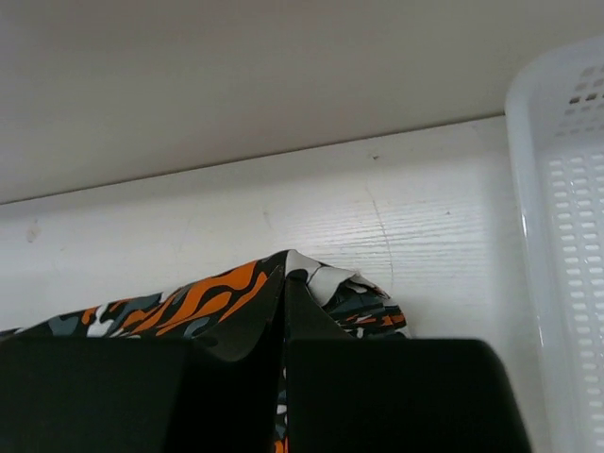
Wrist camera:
> The spot at x=264, y=27 is how far from the camera? No need to be exact.
Around 19 cm.
> How far does the spot at x=480, y=301 lie from the point of view of this shot? No need to be exact.
Around 32 cm.
> Tell me the distance from the viewpoint to the spot at x=478, y=176. No need to be exact.
Around 33 cm.
